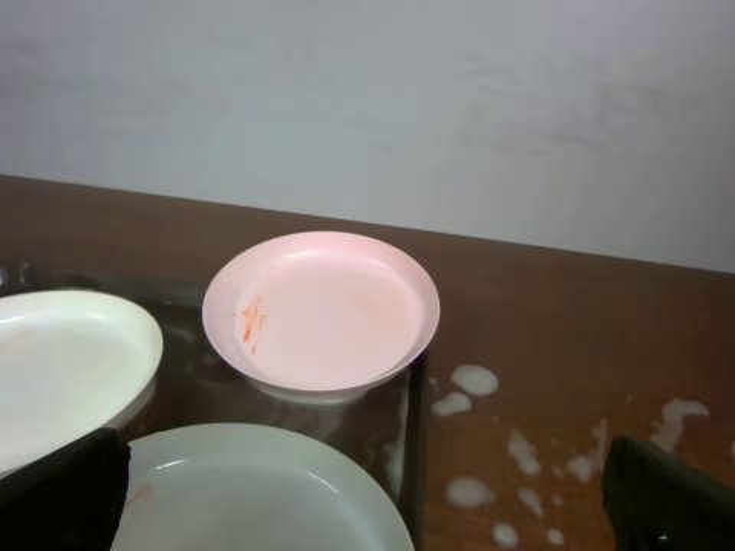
Operator: What's the z-distance of point (293, 66) from the camera? Give it in m. Digits only.
Robot: 0.563
Operator: What's the z-distance of point (52, 267) from the camera? Give it in m. Digits only.
Robot: 0.477
Operator: What's the z-distance of point (363, 466) from the camera? Give it in m. Digits only.
Robot: 0.301
